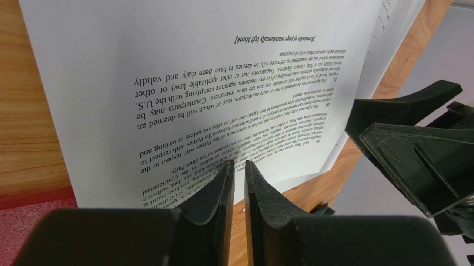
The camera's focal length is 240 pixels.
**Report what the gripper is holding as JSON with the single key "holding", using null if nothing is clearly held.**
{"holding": null}

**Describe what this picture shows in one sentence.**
A printed page of text lies upside down on a wooden surface, with black gripper parts at the bottom and right and something red at the lower left.

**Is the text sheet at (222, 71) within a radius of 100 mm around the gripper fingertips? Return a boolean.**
true

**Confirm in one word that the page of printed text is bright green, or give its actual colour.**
White

